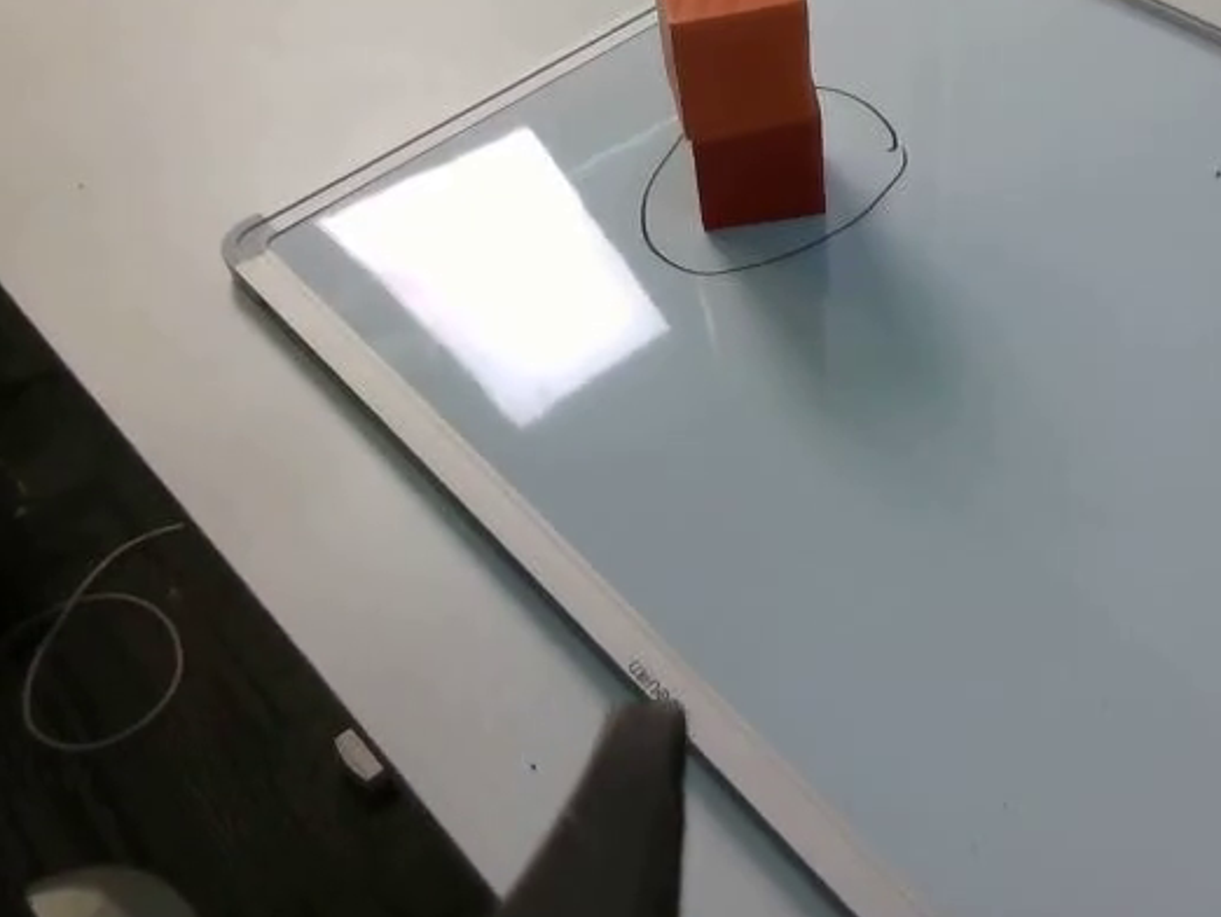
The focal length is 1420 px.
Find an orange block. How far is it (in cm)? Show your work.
Location: (730, 1)
Edges: (664, 50), (809, 22)
Apparent span = sqrt((809 - 664)**2 + (50 - 22)**2) = 148 px
Actual span ~ 5.2 cm
Distance = focal length * actual span / apparent span = 1420 * 5.2 / 148 = 49.9 cm
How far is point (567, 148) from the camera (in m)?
0.627
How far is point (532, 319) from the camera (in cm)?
55.5
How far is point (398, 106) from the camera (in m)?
0.670
